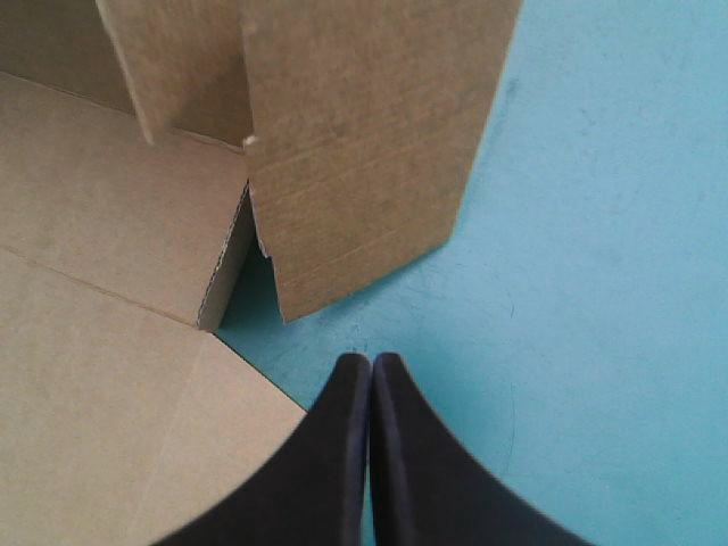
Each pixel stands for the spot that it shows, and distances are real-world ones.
The distance from pixel (671, 443) to pixel (713, 422) is 0.9 in.
Pixel (671, 443) appears at a camera distance of 10.6 in.
Going straight from pixel (360, 199) to pixel (529, 357) covers 5.2 in.
In the depth comparison of pixel (529, 357) and pixel (360, 199), the closer one is pixel (360, 199).
The 3D distance between pixel (619, 189) and pixel (455, 416) comes to 5.6 in.
The camera's distance to pixel (463, 439) comes out to 11.0 in.
